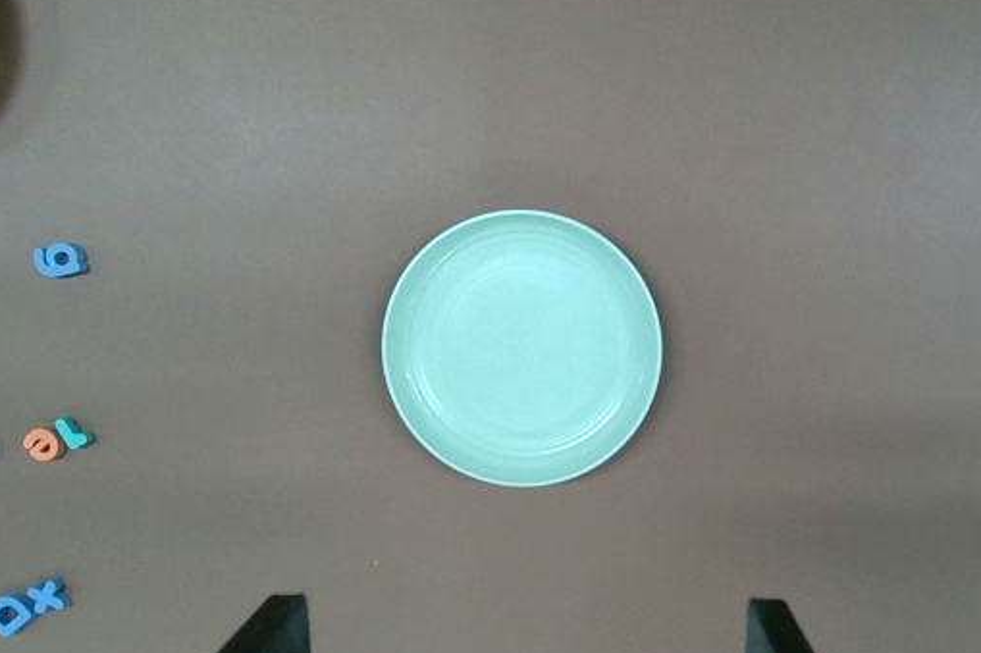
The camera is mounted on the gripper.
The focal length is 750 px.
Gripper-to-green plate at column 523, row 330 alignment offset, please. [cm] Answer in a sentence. Relative to where the gripper currently aims, the green plate at column 523, row 330 lies 3.0 cm left and 2.5 cm up.
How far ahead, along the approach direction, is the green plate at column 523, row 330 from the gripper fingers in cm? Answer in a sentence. The axial distance from the jaws to the green plate at column 523, row 330 is 38.6 cm.
